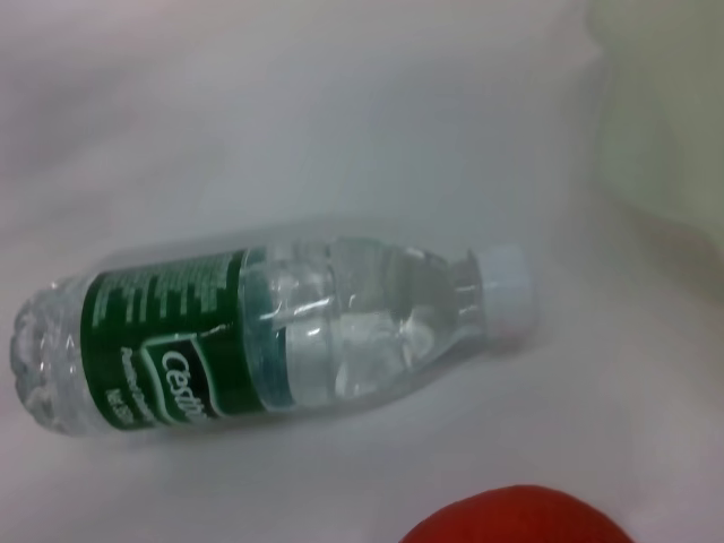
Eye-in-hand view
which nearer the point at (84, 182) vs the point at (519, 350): The point at (519, 350).
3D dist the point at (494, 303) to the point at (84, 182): 8.1 in.
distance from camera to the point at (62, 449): 10.6 in.
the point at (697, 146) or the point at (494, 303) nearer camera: The point at (494, 303).
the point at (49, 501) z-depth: 10.3 in.
